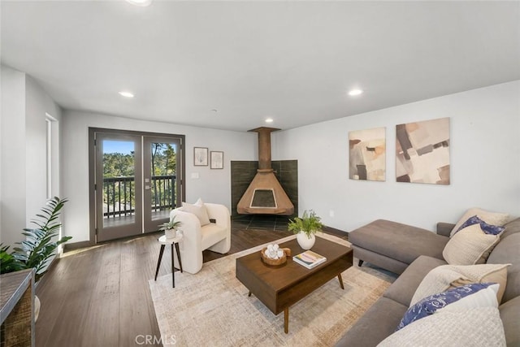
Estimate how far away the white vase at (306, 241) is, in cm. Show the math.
Opposite edges: (295, 238), (315, 238)
Real size ≈ 22.3 cm
Apparent size = 315 − 295 = 20 px
Focal length ≈ 190 px
Depth = focal length × real size / apparent size = 190 × 22.3 / 20 = 211.8 cm
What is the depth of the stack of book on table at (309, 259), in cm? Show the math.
Opposite edges: (292, 257), (326, 260)
Real size ≈ 33.8 cm
Apparent size = √((326 − 292)² + (260 − 257)²) = 34 px
Depth = focal length × real size / apparent size = 190 × 33.8 / 34 = 188.9 cm
